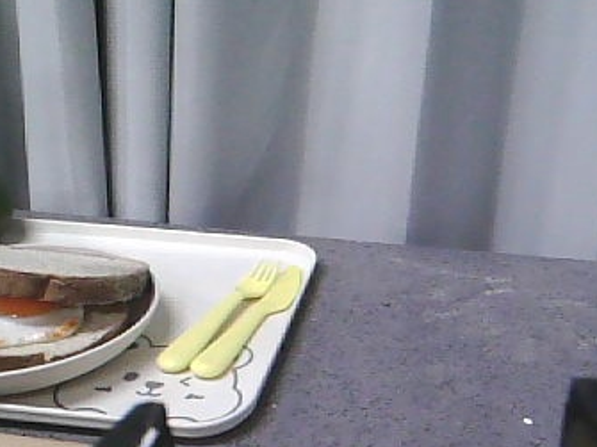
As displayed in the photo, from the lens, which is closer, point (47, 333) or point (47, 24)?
point (47, 333)

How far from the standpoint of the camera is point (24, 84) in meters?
0.801

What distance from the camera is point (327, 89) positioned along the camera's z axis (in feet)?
2.568

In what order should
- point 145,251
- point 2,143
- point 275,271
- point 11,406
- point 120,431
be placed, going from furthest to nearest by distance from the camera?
point 2,143 → point 145,251 → point 275,271 → point 11,406 → point 120,431

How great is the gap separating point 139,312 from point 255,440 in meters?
0.137

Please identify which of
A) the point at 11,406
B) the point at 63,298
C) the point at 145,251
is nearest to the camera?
the point at 11,406

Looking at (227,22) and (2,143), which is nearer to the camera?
(227,22)

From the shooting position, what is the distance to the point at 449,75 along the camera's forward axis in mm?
730

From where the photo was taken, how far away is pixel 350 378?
22.27 inches

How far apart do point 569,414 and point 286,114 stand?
711mm

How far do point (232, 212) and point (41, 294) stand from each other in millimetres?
295

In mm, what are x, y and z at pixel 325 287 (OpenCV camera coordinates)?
(21, 50, 684)

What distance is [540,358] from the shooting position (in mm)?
588

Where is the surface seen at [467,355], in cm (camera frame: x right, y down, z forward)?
(11.5, 9.0, 59.1)

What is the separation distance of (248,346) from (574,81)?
350mm

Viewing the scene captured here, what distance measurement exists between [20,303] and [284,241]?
8.82 inches

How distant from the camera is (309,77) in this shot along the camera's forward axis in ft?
2.574

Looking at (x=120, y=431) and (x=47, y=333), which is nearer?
(x=120, y=431)

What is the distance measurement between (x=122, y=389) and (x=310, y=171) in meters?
0.329

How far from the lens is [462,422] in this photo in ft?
1.704

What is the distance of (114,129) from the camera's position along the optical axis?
2.620ft

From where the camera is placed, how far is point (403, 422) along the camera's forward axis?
20.46 inches

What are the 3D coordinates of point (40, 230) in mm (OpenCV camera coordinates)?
(-220, 6, 771)
